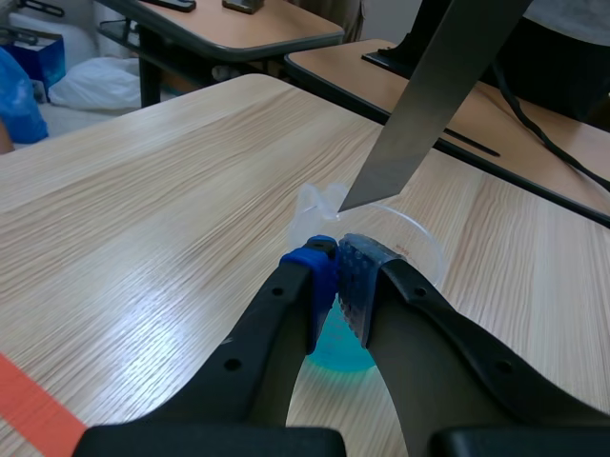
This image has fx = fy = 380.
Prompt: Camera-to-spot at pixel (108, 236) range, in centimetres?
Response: Around 29.9 centimetres.

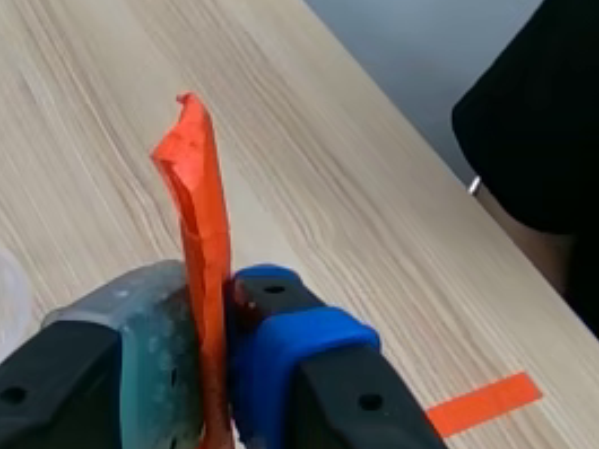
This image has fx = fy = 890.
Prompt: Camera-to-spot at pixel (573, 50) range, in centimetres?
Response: Around 59.0 centimetres.

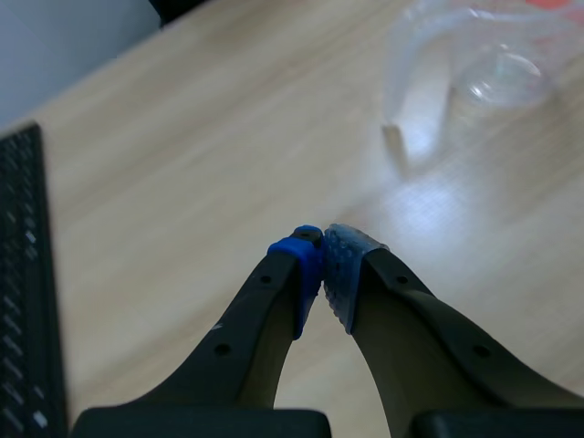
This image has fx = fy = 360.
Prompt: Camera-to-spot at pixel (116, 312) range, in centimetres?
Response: Around 28.4 centimetres.

